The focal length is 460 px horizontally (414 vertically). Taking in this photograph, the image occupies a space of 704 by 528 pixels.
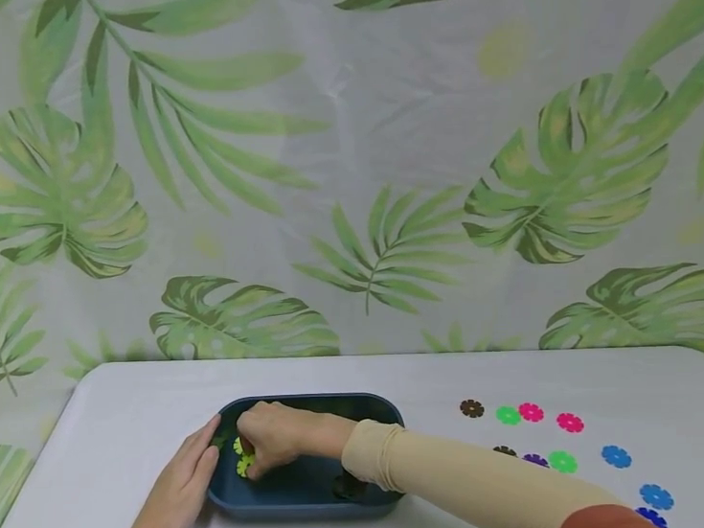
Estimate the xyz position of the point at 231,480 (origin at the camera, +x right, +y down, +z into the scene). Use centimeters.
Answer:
(-15.1, 30.2, 55.4)

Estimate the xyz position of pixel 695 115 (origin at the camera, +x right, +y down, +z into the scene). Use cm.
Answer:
(35.1, -16.9, 53.1)

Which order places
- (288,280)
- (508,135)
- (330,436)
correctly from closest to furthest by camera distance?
(330,436) < (508,135) < (288,280)

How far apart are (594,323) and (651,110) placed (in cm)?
36.0

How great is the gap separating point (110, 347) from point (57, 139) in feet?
1.332

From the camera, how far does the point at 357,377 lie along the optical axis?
28.89 inches

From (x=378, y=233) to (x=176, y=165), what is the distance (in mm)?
265

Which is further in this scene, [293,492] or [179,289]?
[179,289]

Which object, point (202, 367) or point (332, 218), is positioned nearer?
point (332, 218)

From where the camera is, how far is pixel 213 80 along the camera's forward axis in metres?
0.481

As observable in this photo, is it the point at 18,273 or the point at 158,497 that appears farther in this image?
the point at 18,273

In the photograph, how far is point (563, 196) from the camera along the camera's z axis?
598 mm

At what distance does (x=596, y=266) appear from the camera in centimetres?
66.9

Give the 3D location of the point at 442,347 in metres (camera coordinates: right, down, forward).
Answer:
(0.143, 0.149, 0.757)

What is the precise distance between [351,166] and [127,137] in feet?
0.850

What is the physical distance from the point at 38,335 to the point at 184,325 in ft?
0.665

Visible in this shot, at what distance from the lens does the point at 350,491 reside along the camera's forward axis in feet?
1.586

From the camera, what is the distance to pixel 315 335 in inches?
28.80

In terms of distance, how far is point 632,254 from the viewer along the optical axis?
65.7 centimetres

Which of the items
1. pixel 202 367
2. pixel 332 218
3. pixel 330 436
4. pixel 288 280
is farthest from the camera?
pixel 202 367

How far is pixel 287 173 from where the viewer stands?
0.540m

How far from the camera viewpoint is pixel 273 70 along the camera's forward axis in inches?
18.68

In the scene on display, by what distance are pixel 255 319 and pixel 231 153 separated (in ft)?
0.943
